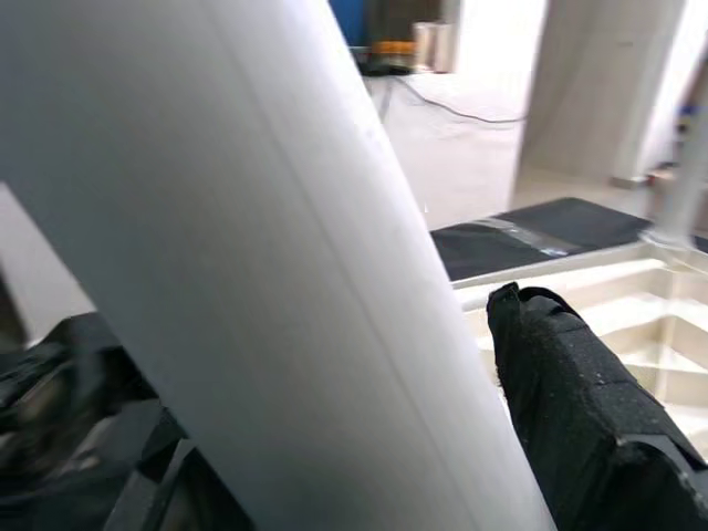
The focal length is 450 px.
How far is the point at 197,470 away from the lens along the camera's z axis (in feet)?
0.215

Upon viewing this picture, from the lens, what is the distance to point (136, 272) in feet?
0.166

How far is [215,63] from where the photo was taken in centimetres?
4.1

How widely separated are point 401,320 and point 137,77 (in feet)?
0.122

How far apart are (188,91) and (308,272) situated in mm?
21

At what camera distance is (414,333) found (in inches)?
2.10

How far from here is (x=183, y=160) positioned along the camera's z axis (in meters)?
0.045

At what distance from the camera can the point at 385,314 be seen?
0.052 metres

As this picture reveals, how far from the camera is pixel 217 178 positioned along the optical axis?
0.142ft

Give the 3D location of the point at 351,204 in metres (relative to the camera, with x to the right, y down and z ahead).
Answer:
(0.000, -0.006, 0.049)

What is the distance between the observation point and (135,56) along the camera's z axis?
4.2 centimetres

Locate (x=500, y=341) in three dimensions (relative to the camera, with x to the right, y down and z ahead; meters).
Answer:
(0.029, 0.016, 0.086)

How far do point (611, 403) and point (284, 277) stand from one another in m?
0.047

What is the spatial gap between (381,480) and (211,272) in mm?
33

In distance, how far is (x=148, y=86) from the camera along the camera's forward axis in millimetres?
43

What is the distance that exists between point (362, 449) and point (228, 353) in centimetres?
2.0

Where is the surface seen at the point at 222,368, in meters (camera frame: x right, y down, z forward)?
(-0.015, 0.013, 0.052)

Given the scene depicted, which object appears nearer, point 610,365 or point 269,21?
point 269,21

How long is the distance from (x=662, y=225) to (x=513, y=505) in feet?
1.893
